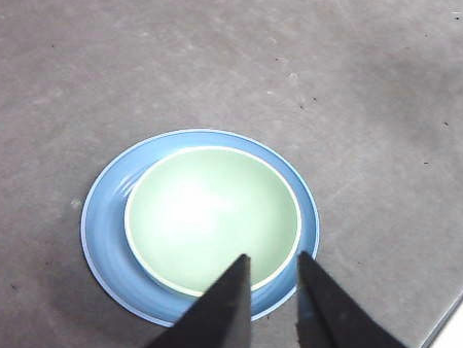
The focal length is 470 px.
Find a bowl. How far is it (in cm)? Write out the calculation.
Location: (211, 217)
Endpoints: (124, 229), (299, 210)
Apparent span = √((299 − 124)² + (229 − 210)²) = 176 px
Physical span ≈ 14.5 cm
Distance = focal length × physical span / apparent span = 470 × 14.5 / 176 = 38.7 cm
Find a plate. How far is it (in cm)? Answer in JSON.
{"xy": [104, 217], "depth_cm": 40.1}
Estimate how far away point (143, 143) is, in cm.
44.1
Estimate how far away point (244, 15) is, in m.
0.654
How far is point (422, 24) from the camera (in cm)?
72.1
